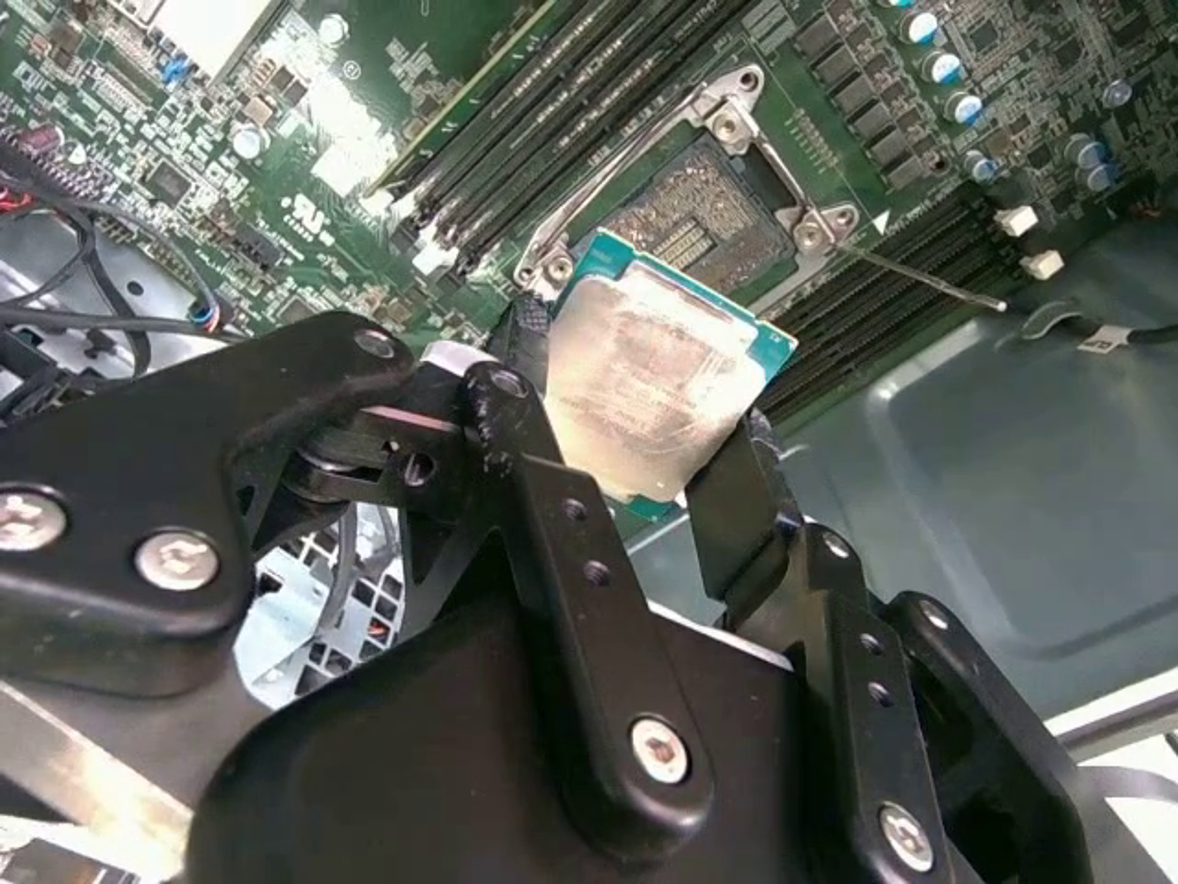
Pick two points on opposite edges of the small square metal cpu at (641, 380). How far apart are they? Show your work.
True size ≈ 4.2 cm
Endpoints: (551, 327), (730, 433)
Apparent size = √((730 - 551)² + (433 - 327)²) = 208 px
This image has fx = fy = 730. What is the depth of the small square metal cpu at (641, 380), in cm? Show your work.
Distance from the camera = focal length × true size / apparent size = 730 × 4.2 / 208 = 14.7 cm
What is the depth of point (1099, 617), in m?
0.17
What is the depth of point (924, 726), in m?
0.10
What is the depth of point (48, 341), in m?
0.28
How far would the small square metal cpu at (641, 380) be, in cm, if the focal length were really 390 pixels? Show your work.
Distance from the camera = focal length × true size / apparent size = 390 × 4.2 / 208 = 7.9 cm
